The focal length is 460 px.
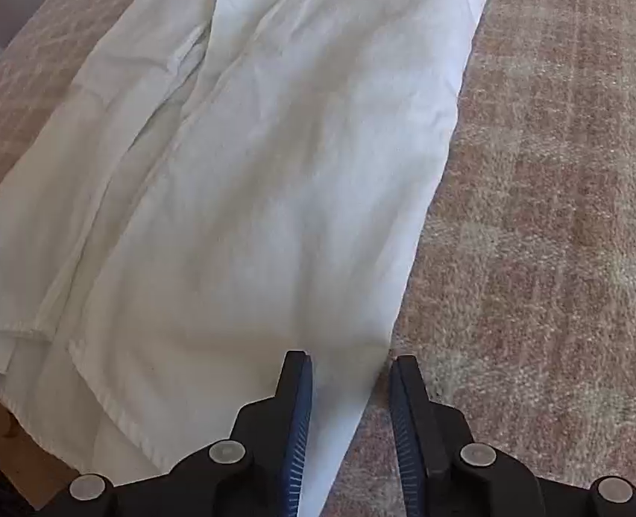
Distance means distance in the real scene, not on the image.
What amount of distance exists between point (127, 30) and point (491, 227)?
23.6cm

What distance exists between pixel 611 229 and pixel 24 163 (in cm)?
26.6

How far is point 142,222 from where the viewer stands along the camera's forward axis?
14.8cm

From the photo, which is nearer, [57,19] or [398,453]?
[398,453]

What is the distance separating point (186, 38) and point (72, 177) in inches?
3.36

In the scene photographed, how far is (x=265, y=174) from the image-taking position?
0.137 meters

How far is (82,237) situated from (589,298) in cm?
18.5

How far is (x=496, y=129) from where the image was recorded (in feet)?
0.474

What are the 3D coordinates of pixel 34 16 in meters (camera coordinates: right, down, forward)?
(-0.333, -0.273, 0.402)

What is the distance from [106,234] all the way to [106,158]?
39 mm

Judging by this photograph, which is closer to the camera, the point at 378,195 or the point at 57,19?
the point at 378,195

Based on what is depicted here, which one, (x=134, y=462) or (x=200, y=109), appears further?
(x=200, y=109)

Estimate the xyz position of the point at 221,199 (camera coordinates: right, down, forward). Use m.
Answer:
(-0.030, -0.018, 0.140)

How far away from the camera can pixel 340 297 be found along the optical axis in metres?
0.118

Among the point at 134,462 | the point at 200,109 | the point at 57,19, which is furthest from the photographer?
the point at 57,19

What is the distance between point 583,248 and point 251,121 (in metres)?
0.114

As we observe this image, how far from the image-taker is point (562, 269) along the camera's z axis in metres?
0.119

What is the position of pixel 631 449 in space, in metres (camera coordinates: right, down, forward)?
(0.081, 0.051, 0.092)

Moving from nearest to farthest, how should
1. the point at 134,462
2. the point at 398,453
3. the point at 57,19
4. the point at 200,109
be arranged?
the point at 398,453 → the point at 134,462 → the point at 200,109 → the point at 57,19

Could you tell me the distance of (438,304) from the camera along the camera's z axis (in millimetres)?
128

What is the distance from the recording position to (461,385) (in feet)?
0.381

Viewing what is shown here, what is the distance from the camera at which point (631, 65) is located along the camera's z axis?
136 mm

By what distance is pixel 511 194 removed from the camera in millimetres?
133
